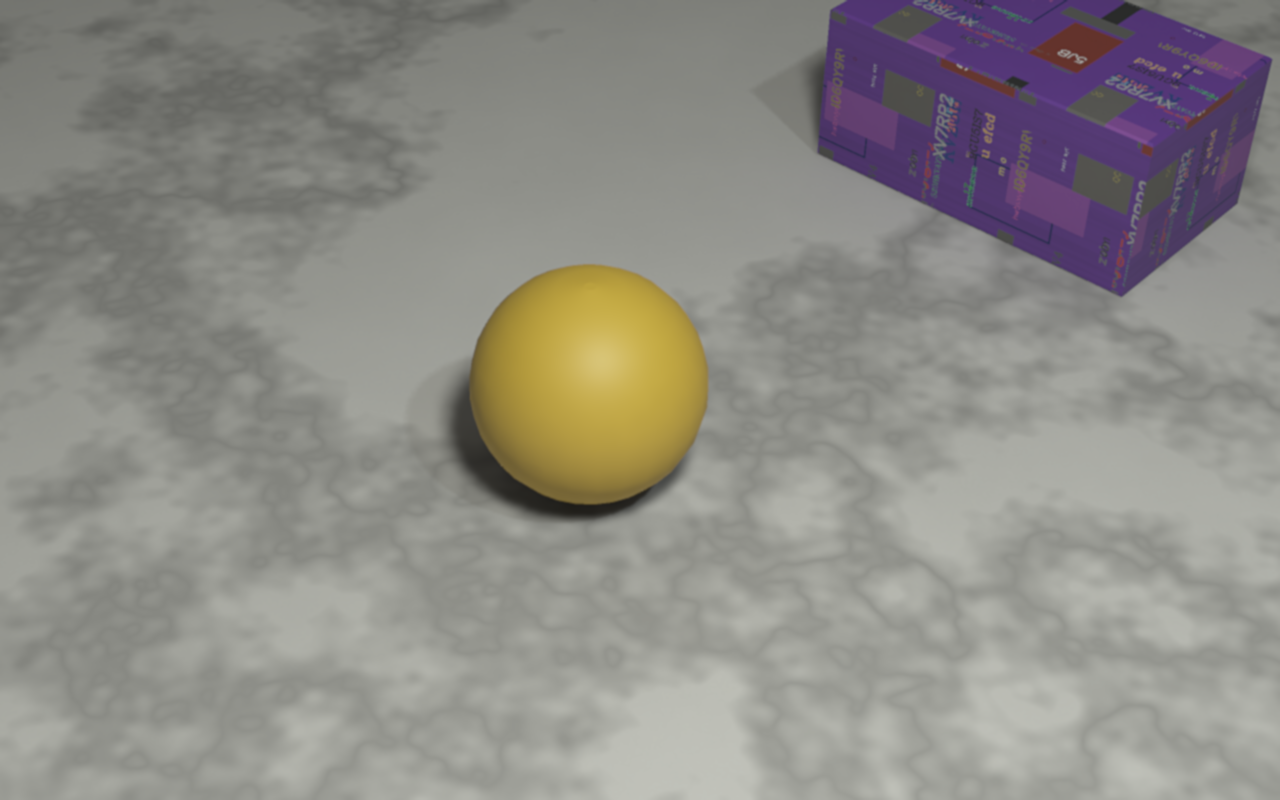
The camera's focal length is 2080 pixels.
the ball grasp width - 2.6 in
far object the box vs the ball - the box
